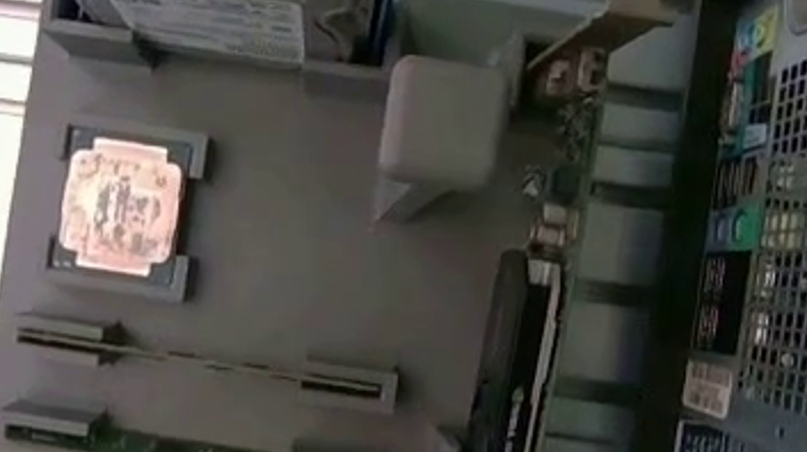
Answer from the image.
(1) Quick one: the silver processor chip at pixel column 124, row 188 wider than 2 cm?
A: Yes
B: No
Solution: A
(2) which way should the silver processor chip move sideways to be horizontally centered in the image? select one please.
A: right
B: left
Solution: A
